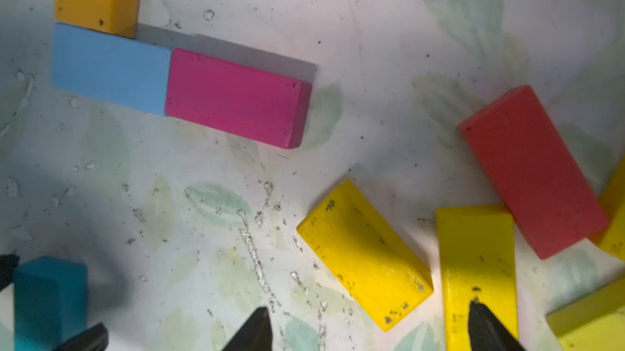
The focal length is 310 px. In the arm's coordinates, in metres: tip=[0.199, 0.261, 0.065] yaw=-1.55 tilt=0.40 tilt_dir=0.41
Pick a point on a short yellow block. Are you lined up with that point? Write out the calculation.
Short yellow block: at (363, 254)
Where the gripper would land: (376, 252)
Offset right in the image ≈ -0.006 m
Offset up in the image ≈ -0.001 m
Image right, in the arm's axes = (cos(yaw), sin(yaw)) = (cos(-1.55), sin(-1.55)) = (0.021, -1.000)
Image up, in the arm's axes = (-sin(yaw), cos(yaw)) = (1.000, 0.021)
Move = offset right × image right + offset up × image up = -0.006 × (0.021, -1.000) + (-0.001) × (1.000, 0.021) = (-0.001, 0.006) m
Target = tip + move = (0.199, 0.261) + (-0.001, 0.006) = (0.198, 0.267) m
Length of the move = √((-0.001)² + 0.006²) = 0.006 m
Lined up (within 0.02 m)? 0.006 < 0.02, so yes
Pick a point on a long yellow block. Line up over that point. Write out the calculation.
Long yellow block: at (476, 256)
Where the gripper would land: (376, 252)
Offset right in the image ≈ 0.042 m
Offset up in the image ≈ 0.001 m
Image right, in the arm's axes = (cos(yaw), sin(yaw)) = (cos(-1.55), sin(-1.55)) = (0.021, -1.000)
Image up, in the arm's axes = (-sin(yaw), cos(yaw)) = (1.000, 0.021)
Move = offset right × image right + offset up × image up = 0.042 × (0.021, -1.000) + 0.001 × (1.000, 0.021) = (0.002, -0.042) m
Target = tip + move = (0.199, 0.261) + (0.002, -0.042) = (0.201, 0.219) m
Length of the move = √(0.002² + (-0.042)²) = 0.042 m
Lined up before moving (within 0.02 m)? 0.042 ≥ 0.02, so no
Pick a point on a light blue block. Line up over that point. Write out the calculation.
Light blue block: at (112, 69)
Where the gripper would land: (376, 252)
Offset right in the image ≈ -0.122 m
Offset up in the image ≈ 0.075 m
Image right, in the arm's axes = (cos(yaw), sin(yaw)) = (cos(-1.55), sin(-1.55)) = (0.021, -1.000)
Image up, in the arm's axes = (-sin(yaw), cos(yaw)) = (1.000, 0.021)
Move = offset right × image right + offset up × image up = -0.122 × (0.021, -1.000) + 0.075 × (1.000, 0.021) = (0.072, 0.124) m
Target = tip + move = (0.199, 0.261) + (0.072, 0.124) = (0.271, 0.385) m
Length of the move = √(0.072² + 0.124²) = 0.143 m
Lined up before moving (within 0.02 m)? 0.143 ≥ 0.02, so no
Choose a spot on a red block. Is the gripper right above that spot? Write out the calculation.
Red block: at (533, 170)
Where the gripper would land: (376, 252)
Offset right in the image ≈ 0.061 m
Offset up in the image ≈ 0.036 m
Image right, in the arm's axes = (cos(yaw), sin(yaw)) = (cos(-1.55), sin(-1.55)) = (0.021, -1.000)
Image up, in the arm's axes = (-sin(yaw), cos(yaw)) = (1.000, 0.021)
Move = offset right × image right + offset up × image up = 0.061 × (0.021, -1.000) + 0.036 × (1.000, 0.021) = (0.037, -0.060) m
Target = tip + move = (0.199, 0.261) + (0.037, -0.060) = (0.236, 0.201) m
Length of the move = √(0.037² + (-0.060)²) = 0.070 m
Lined up (within 0.02 m)? 0.070 ≥ 0.02, so no
